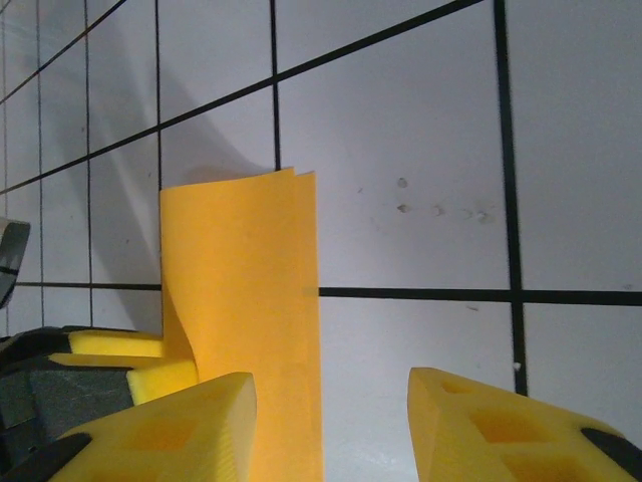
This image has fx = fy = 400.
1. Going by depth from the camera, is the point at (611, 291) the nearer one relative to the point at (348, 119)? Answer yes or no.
Yes
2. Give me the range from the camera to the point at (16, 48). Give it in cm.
40.5
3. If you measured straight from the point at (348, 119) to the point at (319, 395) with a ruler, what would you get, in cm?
11.7
